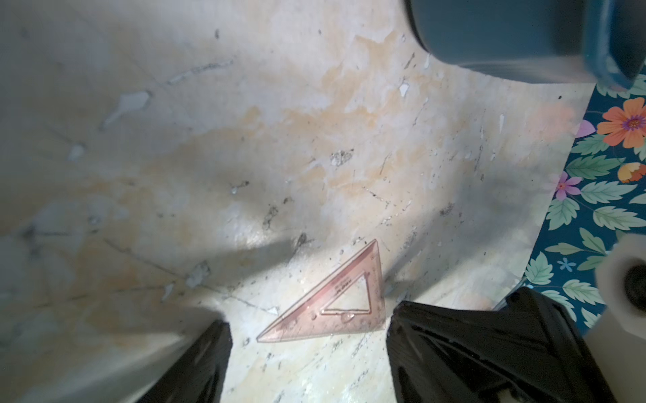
- What's the depth to the spot at (514, 244)? Report lengths in cm. No need to be exact.
- Approx. 39 centimeters
- Does the gap between the lens and the spot at (421, 274) exceed 35 centimeters? Write 1 for yes and 0 for no.
- 0
- depth check: the spot at (198, 22) beyond the spot at (367, 160)? Write 1 for yes and 0 for no.
- 0
